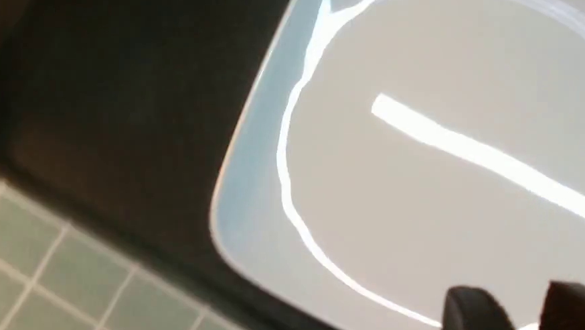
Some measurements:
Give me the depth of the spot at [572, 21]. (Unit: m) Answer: 0.332
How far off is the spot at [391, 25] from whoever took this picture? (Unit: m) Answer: 0.340
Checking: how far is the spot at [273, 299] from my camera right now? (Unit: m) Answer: 0.326
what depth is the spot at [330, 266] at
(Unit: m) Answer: 0.323
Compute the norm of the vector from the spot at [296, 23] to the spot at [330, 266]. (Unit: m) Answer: 0.134
